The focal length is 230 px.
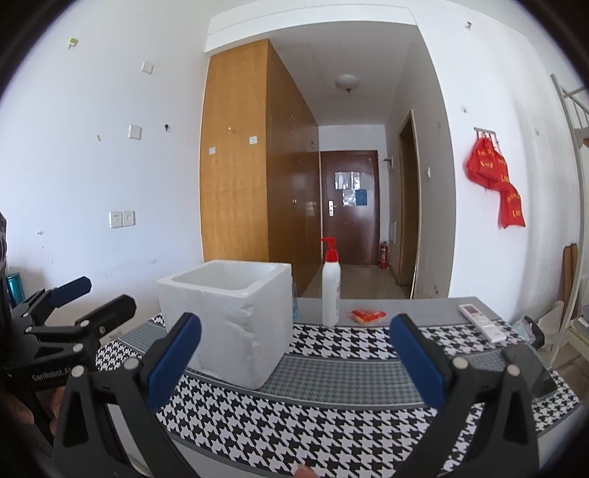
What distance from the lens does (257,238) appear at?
161.3 centimetres

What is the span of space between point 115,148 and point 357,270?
353.6cm

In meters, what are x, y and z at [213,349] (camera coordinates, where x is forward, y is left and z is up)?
(0.294, 0.120, -0.146)

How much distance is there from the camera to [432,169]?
4.892 feet

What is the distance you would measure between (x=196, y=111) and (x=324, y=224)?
9.664 ft

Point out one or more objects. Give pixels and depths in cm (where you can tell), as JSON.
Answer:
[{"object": "red packet", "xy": [368, 315], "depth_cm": 48.2}, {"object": "pump bottle", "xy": [330, 294], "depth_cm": 47.3}, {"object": "table", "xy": [405, 308]}]

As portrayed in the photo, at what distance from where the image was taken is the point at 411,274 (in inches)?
104.76

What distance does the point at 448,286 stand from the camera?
123.6cm

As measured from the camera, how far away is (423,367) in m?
0.07

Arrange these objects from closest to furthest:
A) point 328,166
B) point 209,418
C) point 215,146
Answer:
point 209,418 < point 215,146 < point 328,166

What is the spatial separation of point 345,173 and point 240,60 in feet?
9.01

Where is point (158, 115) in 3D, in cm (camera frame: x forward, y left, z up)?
(111.1, 91.9, 91.1)

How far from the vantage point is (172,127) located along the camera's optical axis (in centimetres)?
126.1

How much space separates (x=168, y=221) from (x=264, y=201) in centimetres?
69.0

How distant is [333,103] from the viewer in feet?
9.00

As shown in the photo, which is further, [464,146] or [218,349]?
[464,146]

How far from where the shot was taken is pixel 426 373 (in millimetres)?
67
